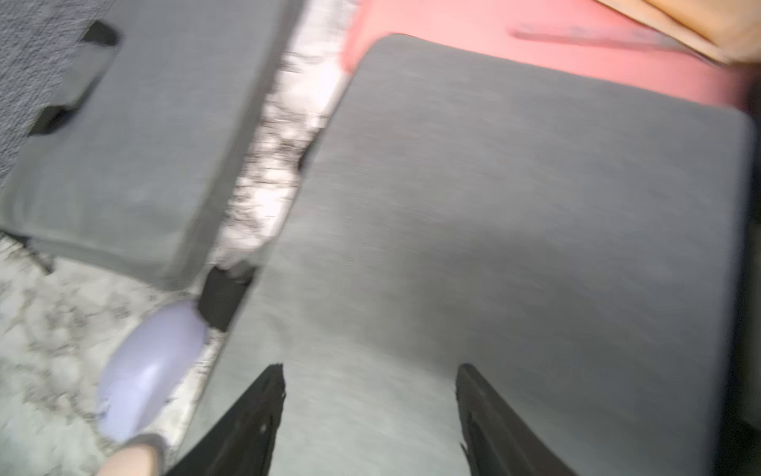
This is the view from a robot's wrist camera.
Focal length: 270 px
What lateral offset do the fingertips have to make up to be aligned with the lilac mouse at (152, 362)? Report lengths in cm. Number only. Count right as positive.
-18.1

How far must the jaws travel forward to reach the level of the lilac mouse at (152, 362)? Report lengths in cm. Number only.
8.5

